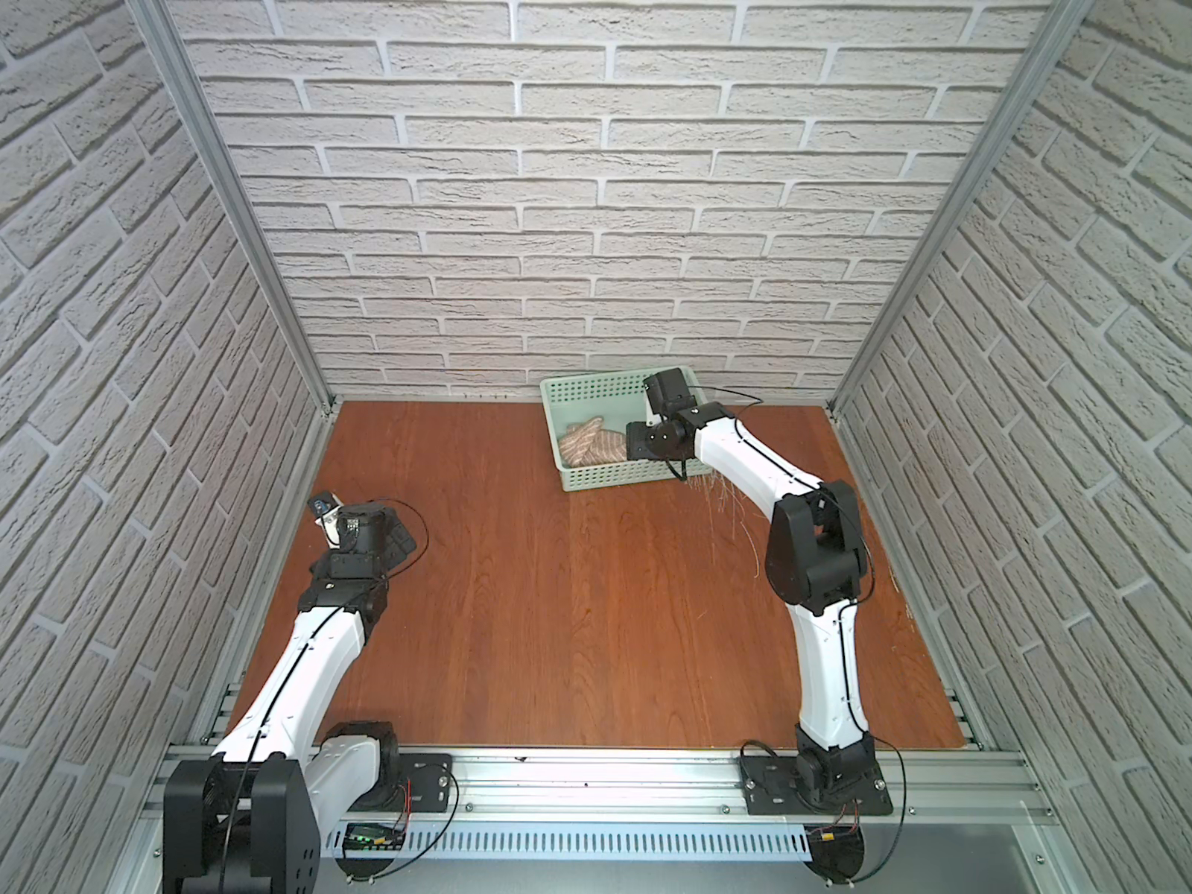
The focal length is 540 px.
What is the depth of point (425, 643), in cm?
88.6
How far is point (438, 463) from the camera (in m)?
1.121
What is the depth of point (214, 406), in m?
0.868
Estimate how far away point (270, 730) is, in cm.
44.2
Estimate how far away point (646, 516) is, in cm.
104.4
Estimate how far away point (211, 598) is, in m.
0.873
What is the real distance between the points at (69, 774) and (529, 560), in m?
0.650
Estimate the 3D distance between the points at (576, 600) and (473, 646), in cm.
18.8
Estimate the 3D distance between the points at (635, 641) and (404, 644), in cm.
38.2
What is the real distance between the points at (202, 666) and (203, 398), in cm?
42.3
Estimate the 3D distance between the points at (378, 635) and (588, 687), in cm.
35.4
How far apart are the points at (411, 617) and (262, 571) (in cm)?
33.1
